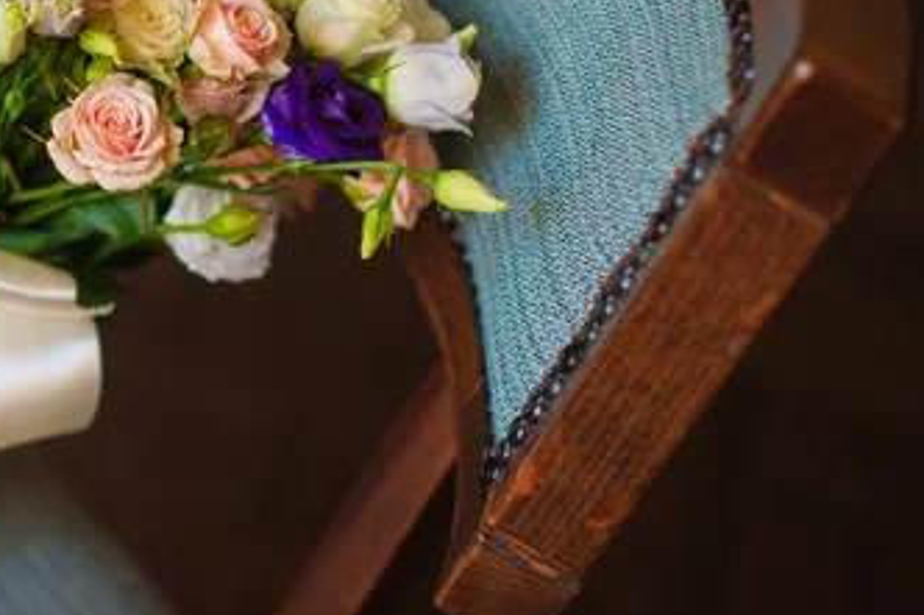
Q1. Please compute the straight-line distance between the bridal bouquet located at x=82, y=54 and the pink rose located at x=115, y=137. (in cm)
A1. 5.9 centimeters

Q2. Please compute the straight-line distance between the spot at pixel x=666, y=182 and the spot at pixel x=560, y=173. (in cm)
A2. 7.4 centimeters

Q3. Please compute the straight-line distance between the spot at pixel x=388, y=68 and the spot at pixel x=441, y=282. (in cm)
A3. 11.6 centimeters

